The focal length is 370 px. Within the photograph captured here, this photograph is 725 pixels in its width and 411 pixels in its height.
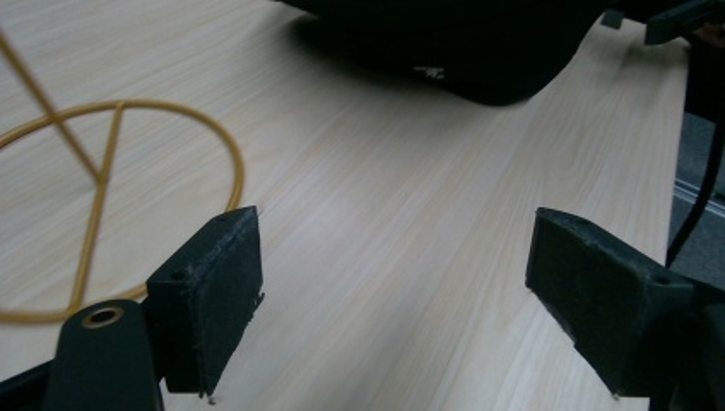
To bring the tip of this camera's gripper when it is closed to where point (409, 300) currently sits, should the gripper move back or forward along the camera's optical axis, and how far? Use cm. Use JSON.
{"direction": "forward", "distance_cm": 7.8}

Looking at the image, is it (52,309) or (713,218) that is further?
(713,218)

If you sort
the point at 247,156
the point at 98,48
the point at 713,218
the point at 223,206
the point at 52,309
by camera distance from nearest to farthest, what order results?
the point at 52,309 → the point at 223,206 → the point at 247,156 → the point at 98,48 → the point at 713,218

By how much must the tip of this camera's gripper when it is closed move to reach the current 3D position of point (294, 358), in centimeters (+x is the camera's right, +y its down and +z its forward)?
(-4.0, 6.2, 5.5)

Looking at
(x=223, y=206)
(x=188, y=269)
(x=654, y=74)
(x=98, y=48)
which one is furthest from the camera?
(x=654, y=74)

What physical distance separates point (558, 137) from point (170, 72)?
30.8 centimetres

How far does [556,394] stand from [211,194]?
8.22 inches

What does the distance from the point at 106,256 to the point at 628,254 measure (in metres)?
0.221

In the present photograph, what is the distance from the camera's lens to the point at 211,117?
0.265 metres

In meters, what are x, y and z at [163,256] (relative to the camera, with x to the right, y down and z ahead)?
(-0.105, 0.026, 0.194)

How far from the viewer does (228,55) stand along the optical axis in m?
0.314

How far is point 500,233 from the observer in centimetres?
22.2

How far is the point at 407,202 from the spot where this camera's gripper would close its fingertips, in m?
0.120

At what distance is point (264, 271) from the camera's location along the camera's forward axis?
193 mm

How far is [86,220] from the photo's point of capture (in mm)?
204

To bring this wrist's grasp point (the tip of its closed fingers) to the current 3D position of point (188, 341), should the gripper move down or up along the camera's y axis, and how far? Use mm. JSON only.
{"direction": "down", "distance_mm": 17}

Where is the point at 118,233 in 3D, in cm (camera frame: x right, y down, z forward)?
(-13.3, 1.5, 20.1)

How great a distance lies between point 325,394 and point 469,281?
0.093 meters

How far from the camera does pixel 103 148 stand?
0.238 meters

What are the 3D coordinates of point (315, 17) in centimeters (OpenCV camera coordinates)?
(-4.7, -18.6, 36.6)

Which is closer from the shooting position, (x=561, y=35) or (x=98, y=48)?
(x=561, y=35)

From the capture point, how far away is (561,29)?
10.14 inches

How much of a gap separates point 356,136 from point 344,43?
0.411ft

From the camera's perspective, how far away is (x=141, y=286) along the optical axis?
182 millimetres

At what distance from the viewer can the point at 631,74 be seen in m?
0.354

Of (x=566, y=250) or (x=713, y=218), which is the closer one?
(x=566, y=250)

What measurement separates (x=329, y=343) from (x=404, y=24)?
219mm
